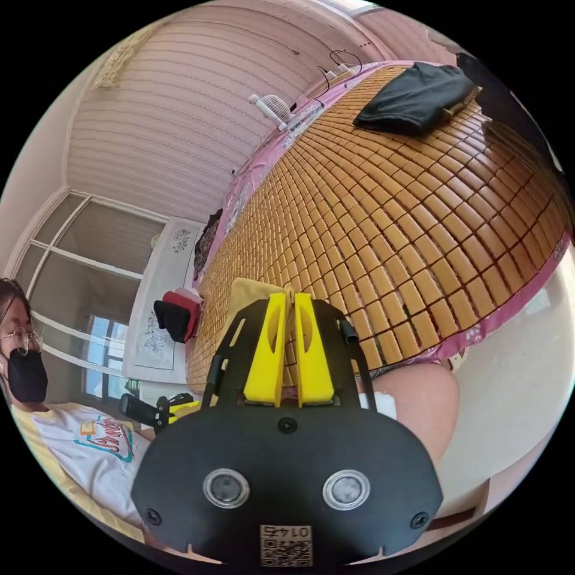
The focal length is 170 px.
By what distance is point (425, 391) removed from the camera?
0.111m

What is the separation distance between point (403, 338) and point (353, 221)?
172 millimetres

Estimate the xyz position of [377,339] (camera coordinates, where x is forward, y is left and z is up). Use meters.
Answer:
(0.166, -0.098, -0.051)

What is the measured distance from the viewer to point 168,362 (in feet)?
3.171

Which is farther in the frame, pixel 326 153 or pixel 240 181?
pixel 240 181

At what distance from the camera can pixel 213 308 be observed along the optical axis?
67.9 centimetres

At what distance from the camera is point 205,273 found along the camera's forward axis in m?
1.049

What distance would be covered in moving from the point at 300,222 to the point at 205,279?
0.857m

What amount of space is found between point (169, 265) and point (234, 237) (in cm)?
105.8

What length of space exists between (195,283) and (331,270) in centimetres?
139.2

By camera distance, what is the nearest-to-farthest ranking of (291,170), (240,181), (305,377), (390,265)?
(305,377) → (390,265) → (291,170) → (240,181)

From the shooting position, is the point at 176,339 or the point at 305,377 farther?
the point at 176,339

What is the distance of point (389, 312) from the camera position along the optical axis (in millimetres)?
161

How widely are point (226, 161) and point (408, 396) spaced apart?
6.241ft

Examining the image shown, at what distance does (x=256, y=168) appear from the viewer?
788 mm

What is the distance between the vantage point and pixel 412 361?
141 millimetres

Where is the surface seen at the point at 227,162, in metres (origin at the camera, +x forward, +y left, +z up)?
(1.257, 0.581, 1.256)

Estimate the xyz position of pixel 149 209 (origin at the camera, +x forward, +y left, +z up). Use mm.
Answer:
(1411, 1624, 972)

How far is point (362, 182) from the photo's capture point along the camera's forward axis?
0.711ft

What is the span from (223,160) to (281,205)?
1.446m

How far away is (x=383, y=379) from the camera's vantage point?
16.0cm

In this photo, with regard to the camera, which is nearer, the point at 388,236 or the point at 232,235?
the point at 388,236

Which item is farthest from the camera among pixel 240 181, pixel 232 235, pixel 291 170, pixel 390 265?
pixel 240 181
